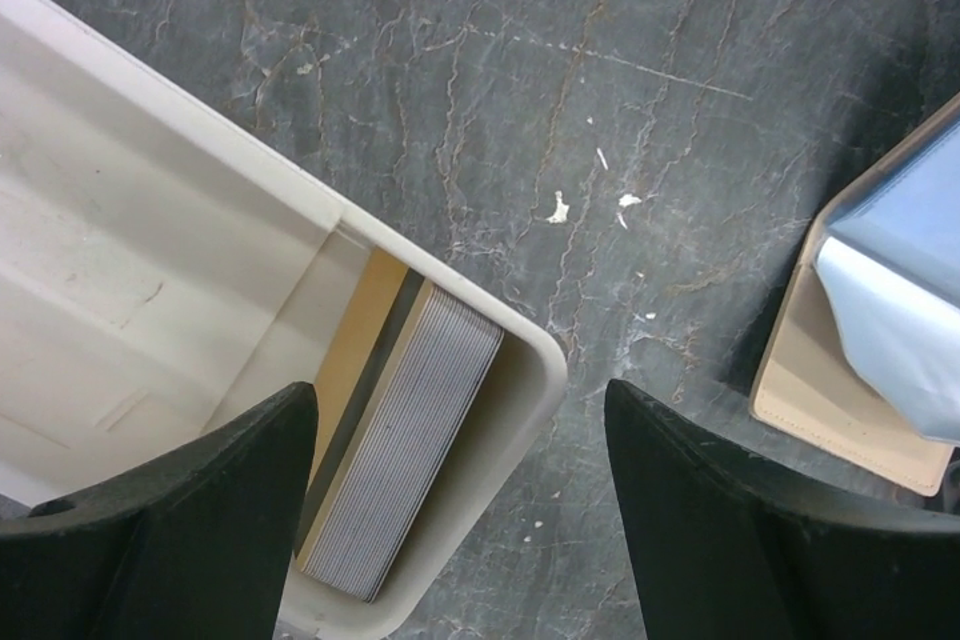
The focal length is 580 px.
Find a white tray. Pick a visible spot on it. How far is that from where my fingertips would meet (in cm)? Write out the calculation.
Where the fingertips would meet: at (459, 394), depth ~ 14.9 cm
White tray: at (130, 259), depth ~ 17.4 cm
Forward = object depth - fingertip depth = 17.4 - 14.9 = 2.5 cm
Right of the fingertips ~ -10.0 cm
Down from the fingertips ~ -3.8 cm
Distance = sqrt(forward**2 + right**2 + down**2) = sqrt(2.5**2 + (-10.0)**2 + (-3.8)**2) = 11.0 cm
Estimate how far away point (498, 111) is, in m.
0.185
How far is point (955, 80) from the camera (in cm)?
20.8
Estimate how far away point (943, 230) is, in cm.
20.2
